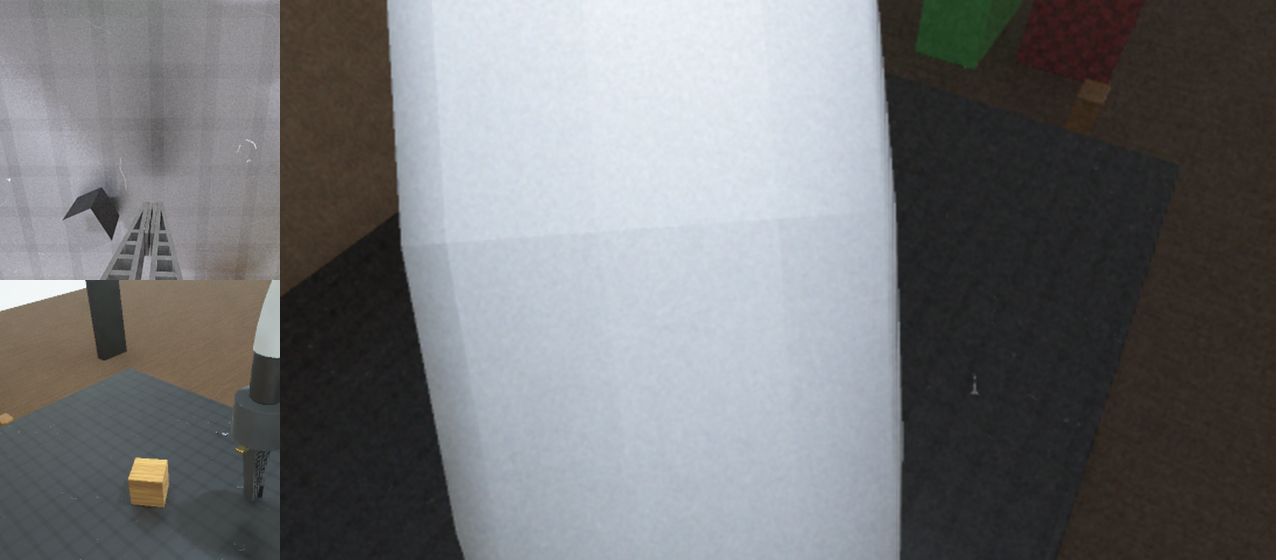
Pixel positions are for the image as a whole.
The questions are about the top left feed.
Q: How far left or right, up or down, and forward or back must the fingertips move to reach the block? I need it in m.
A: 0.04 m left, 0.01 m down and 0.01 m forward to reach the block.
